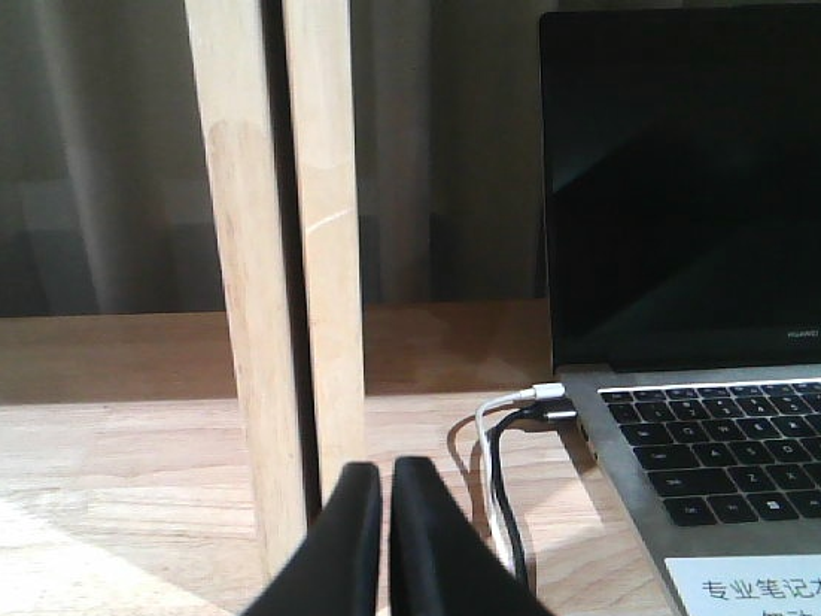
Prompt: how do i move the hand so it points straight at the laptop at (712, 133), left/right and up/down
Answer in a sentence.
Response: The horizontal and vertical correction to target the laptop at (712, 133) is 0.200m to the right and 0.017m up.

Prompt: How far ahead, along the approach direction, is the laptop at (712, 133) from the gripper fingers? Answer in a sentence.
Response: Measured along the approach axis, the fingertips are short of the laptop at (712, 133) by 0.352m.

